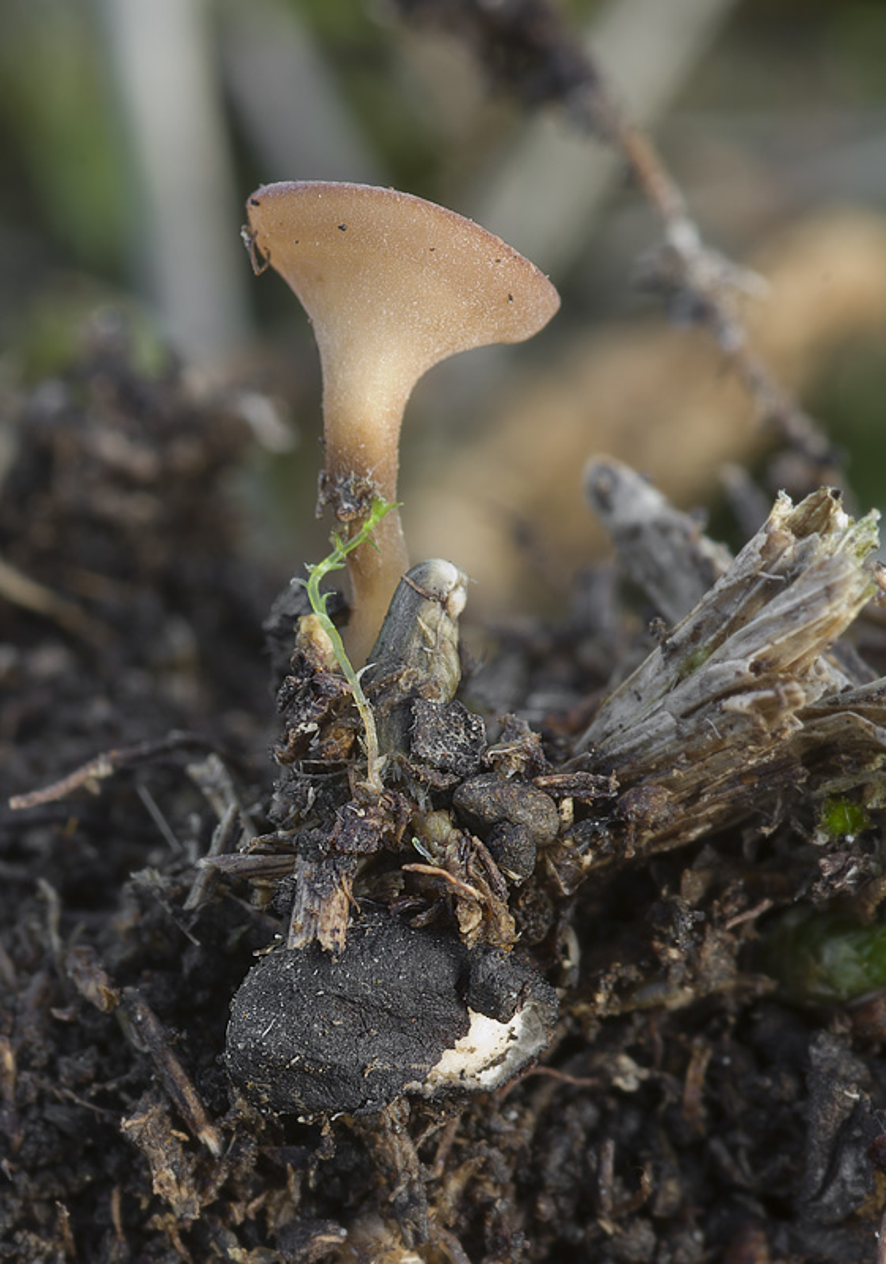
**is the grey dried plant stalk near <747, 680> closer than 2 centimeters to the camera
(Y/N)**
N

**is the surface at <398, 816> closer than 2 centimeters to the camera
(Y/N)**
N

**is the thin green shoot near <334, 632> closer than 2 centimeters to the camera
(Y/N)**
N

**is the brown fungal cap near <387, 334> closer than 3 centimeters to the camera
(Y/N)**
N

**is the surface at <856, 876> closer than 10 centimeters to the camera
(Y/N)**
Y

